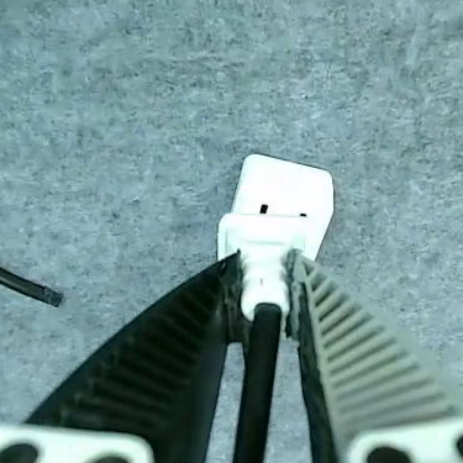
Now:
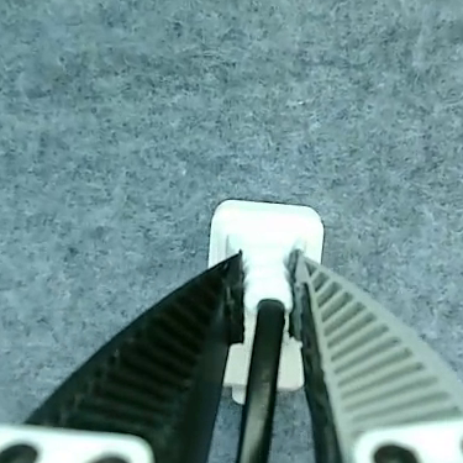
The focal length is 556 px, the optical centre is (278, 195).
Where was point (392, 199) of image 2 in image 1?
[384, 173]
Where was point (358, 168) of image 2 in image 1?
[355, 149]
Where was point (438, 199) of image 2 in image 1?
[425, 173]
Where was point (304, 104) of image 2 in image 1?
[306, 97]
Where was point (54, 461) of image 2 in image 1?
on the gripper
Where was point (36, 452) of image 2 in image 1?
on the gripper
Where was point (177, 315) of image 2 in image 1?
on the gripper
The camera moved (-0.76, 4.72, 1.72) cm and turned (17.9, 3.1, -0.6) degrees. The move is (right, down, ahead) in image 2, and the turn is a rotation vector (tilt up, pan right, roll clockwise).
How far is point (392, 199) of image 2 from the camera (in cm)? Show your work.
In image 1: (384, 173)
Lens distortion: small
Corrected for the turn = (384, 173) rotated by (-17.9, -3.1, 0.6) degrees = (356, 351)
Parallax in y = 351 - 199 = 152 px
Pixels from centre = 351 - 195 = 156 px
Depth = (focal length · move down - pixels from centre · move ahead) / parallax = (556 · 4.72 - 156 · 1.72) / 152 = (2624.32 - 268.32) / 152 = 2356 / 152 = 15.5 cm
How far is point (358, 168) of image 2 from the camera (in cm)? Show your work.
In image 1: (355, 149)
Lens distortion: small
Corrected for the turn = (355, 149) rotated by (-17.9, -3.1, 0.6) degrees = (325, 326)
Parallax in y = 326 - 168 = 158 px
Pixels from centre = 326 - 195 = 131 px
Depth = (focal length · move down - pixels from centre · move ahead) / parallax = (556 · 4.72 - 131 · 1.72) / 158 = (2624.32 - 225.32) / 158 = 2399 / 158 = 15.2 cm
